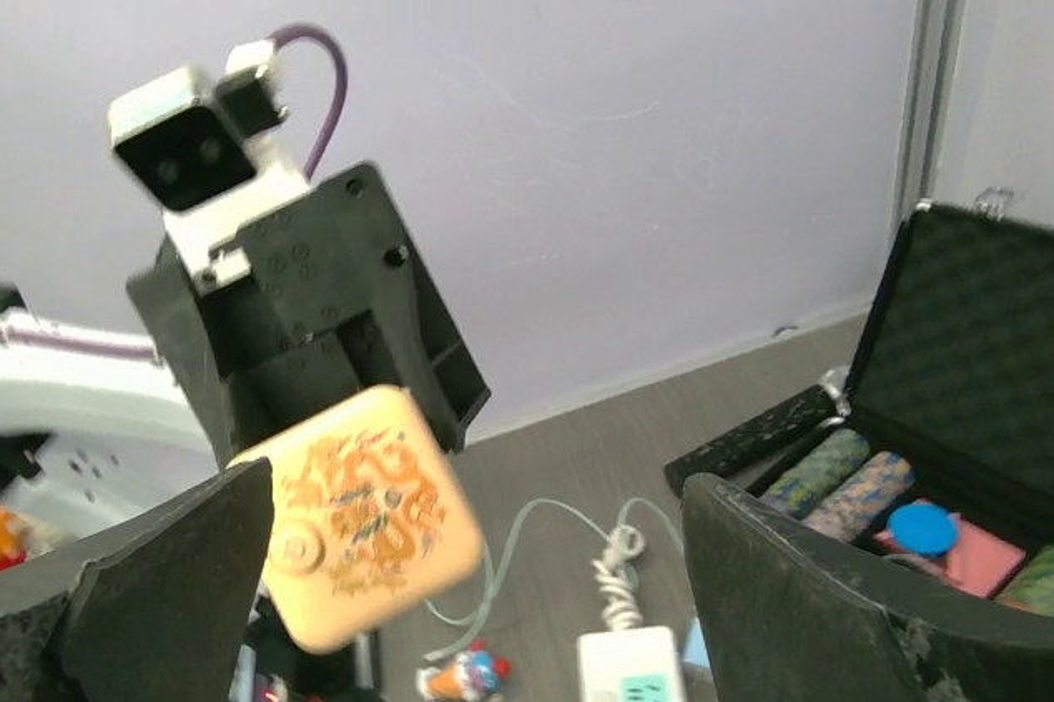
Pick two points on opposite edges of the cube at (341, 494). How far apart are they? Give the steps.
True span ≈ 5.6 cm
Edges: (304, 422), (402, 611)
Span in the image = √((402 − 304)² + (611 − 422)²) = 213 px
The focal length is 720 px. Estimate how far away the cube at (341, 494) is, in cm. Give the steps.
Distance from the camera = focal length × true span ÷ span in the image = 720 × 5.6 ÷ 213 = 18.9 cm
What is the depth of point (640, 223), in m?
0.80
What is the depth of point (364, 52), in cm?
63.9
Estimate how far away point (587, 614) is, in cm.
65.6
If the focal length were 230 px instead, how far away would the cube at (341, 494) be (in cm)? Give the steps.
Distance from the camera = focal length × true span ÷ span in the image = 230 × 5.6 ÷ 213 = 6.0 cm
